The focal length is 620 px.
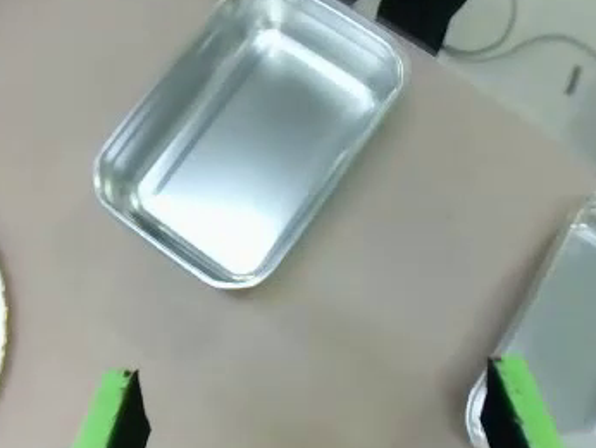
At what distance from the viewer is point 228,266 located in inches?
15.75

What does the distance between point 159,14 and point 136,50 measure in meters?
0.033

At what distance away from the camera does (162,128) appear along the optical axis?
1.323 feet

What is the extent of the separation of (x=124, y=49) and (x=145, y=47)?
0.052 feet

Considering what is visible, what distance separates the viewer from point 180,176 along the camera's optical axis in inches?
16.26

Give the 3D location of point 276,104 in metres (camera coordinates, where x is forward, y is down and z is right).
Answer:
(0.424, -0.082, -0.015)

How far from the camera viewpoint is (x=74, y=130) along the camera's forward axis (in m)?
0.420

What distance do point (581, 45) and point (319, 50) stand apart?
1.262 m

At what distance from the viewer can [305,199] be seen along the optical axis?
1.346ft

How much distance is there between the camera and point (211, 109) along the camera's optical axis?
42.1 centimetres

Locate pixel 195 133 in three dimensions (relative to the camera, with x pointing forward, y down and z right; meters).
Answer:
(0.418, -0.062, -0.070)

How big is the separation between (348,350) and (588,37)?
4.483 feet

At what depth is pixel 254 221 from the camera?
0.407m

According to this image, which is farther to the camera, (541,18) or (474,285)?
(541,18)

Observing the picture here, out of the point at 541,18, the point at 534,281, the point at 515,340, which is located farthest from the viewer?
the point at 541,18

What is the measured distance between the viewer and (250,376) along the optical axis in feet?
1.278

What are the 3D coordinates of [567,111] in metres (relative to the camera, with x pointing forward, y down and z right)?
(1.378, -0.266, 0.645)

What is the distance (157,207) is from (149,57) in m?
0.113

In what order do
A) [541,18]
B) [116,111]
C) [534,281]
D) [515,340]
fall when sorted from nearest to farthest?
[534,281] → [515,340] → [116,111] → [541,18]

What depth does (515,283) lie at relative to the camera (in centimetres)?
40.4

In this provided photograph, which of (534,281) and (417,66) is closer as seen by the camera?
(534,281)

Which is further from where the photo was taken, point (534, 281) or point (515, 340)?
point (515, 340)

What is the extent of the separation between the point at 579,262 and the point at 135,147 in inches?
12.25
